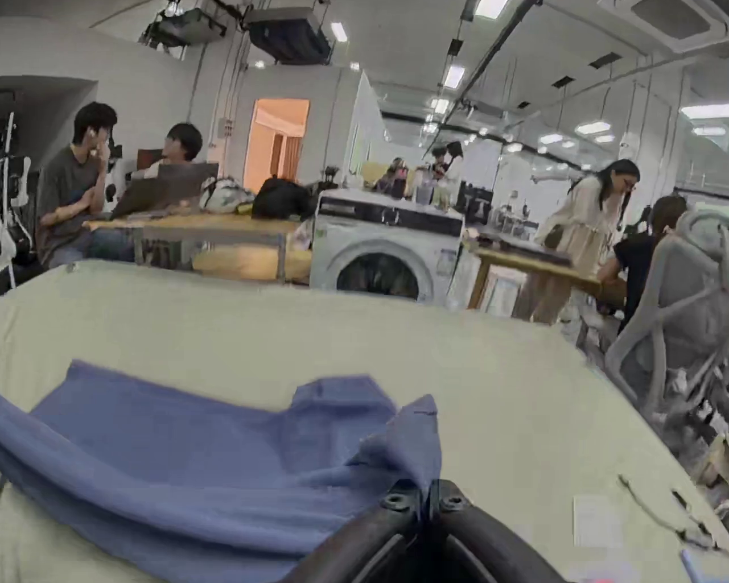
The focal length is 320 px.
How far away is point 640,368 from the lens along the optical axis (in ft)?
2.523

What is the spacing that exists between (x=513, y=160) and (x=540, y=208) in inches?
50.94

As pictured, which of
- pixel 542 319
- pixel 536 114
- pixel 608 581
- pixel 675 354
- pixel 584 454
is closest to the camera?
pixel 608 581

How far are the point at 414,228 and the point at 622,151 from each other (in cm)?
626.8

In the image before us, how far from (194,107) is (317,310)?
606.6 cm

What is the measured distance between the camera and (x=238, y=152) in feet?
18.698

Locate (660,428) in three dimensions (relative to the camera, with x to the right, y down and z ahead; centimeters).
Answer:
(95.9, 42.0, 67.8)

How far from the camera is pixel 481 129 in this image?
22.738 feet

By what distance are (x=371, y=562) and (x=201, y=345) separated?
0.654 metres

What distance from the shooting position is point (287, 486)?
324mm

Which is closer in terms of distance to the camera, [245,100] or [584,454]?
[584,454]

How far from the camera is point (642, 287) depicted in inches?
35.14

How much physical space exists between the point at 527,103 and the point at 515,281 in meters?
6.914

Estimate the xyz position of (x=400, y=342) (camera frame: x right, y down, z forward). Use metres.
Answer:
(0.084, 0.118, 0.741)

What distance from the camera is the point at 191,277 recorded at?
1.019 metres

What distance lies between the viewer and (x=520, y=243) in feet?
4.282

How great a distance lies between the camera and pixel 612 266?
108.6 centimetres

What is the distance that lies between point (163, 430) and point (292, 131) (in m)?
6.322

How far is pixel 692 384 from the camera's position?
0.618 meters

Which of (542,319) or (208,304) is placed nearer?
(208,304)

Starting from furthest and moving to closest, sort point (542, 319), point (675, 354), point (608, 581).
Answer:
point (542, 319) → point (675, 354) → point (608, 581)

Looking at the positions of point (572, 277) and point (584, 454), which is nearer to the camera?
point (584, 454)

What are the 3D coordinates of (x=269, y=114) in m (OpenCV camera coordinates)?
(-1.902, -3.399, 5.567)
